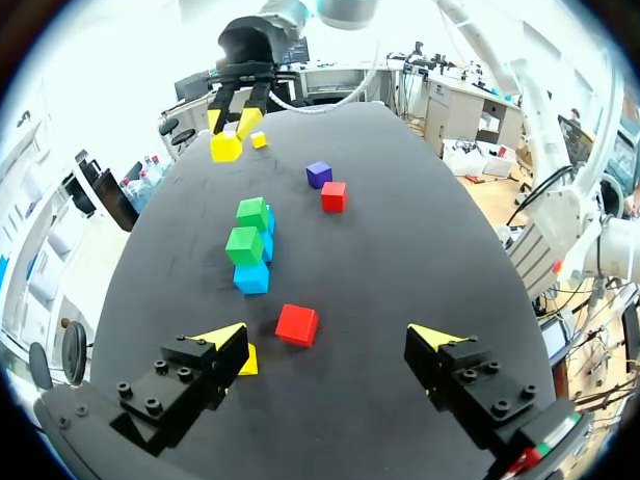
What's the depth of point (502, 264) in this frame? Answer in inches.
The scene depth at point (502, 264) is 8.7 in.

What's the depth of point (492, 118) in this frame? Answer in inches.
The scene depth at point (492, 118) is 54.2 in.

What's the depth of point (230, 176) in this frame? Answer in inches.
The scene depth at point (230, 176) is 16.5 in.

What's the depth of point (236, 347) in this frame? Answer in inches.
The scene depth at point (236, 347) is 3.5 in.

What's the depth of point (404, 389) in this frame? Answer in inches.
The scene depth at point (404, 389) is 6.1 in.

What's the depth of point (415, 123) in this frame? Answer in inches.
The scene depth at point (415, 123) is 87.6 in.

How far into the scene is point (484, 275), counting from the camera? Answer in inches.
From the lens, point (484, 275) is about 8.5 in away.

